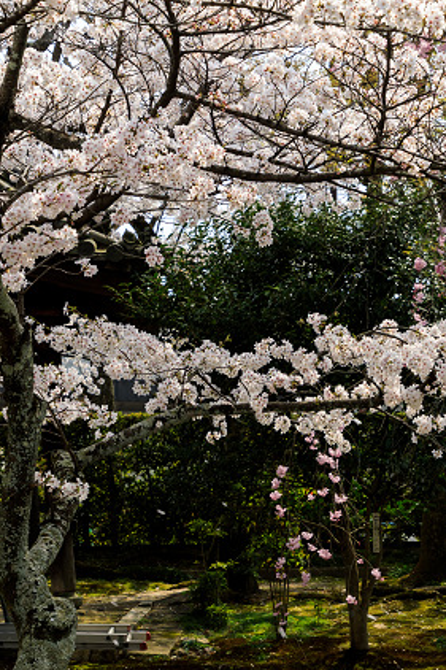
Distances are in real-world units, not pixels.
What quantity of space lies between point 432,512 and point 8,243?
388 inches

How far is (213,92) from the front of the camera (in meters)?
6.16

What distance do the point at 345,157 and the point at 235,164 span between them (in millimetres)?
1851

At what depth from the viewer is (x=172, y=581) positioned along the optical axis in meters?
15.0

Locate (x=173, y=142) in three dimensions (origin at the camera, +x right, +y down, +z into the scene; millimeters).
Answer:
(-228, -886, 5314)

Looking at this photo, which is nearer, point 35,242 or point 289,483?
point 35,242

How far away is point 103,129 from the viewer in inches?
266

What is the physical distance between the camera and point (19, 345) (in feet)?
16.5

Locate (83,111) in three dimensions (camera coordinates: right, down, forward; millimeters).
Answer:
(-893, -1422, 7358)

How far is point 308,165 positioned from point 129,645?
551 centimetres

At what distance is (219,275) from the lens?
34.7ft

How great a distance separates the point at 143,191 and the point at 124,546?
10.3 meters

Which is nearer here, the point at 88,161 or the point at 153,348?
the point at 88,161

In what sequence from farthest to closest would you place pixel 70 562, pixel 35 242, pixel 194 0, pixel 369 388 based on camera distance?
pixel 70 562 → pixel 369 388 → pixel 35 242 → pixel 194 0

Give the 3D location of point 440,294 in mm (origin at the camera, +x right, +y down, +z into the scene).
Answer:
(1849, -341, 9861)

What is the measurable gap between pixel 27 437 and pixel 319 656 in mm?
6359

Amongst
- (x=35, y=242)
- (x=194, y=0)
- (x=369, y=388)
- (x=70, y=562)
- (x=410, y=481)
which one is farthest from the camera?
(x=70, y=562)

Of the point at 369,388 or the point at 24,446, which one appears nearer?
the point at 24,446

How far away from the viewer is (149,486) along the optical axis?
50.5ft

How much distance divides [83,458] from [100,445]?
0.40 ft

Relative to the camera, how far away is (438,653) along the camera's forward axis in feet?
35.6

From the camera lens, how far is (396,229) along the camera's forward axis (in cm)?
985

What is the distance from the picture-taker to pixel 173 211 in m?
6.53
